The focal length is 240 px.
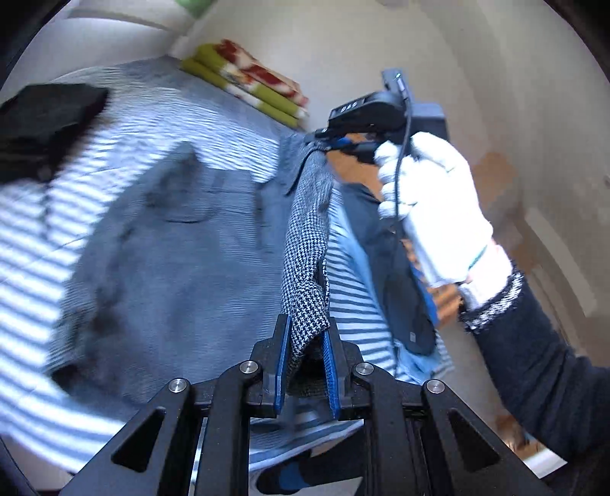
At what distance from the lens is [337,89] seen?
1.61 metres

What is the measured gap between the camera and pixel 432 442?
43 millimetres

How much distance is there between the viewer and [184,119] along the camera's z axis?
0.49 metres

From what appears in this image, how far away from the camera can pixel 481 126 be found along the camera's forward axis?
216.7 centimetres

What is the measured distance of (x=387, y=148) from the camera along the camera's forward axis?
212 millimetres

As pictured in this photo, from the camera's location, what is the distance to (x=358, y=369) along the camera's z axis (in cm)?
7.4

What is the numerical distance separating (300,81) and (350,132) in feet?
5.96

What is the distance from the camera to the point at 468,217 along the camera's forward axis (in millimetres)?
177

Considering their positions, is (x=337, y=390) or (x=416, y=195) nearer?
(x=337, y=390)

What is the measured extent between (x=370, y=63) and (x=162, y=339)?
2286mm

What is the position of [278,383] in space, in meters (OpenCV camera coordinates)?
(-0.009, 0.041, 0.070)

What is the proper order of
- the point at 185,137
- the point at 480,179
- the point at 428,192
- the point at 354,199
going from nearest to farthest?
1. the point at 428,192
2. the point at 185,137
3. the point at 354,199
4. the point at 480,179

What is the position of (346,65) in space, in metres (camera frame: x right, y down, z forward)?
(0.340, -1.612, 1.452)

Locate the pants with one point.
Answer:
(172, 248)

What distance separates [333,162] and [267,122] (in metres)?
0.55

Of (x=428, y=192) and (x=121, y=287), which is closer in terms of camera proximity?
(x=121, y=287)

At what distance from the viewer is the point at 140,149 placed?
1.002ft

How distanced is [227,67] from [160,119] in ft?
3.30
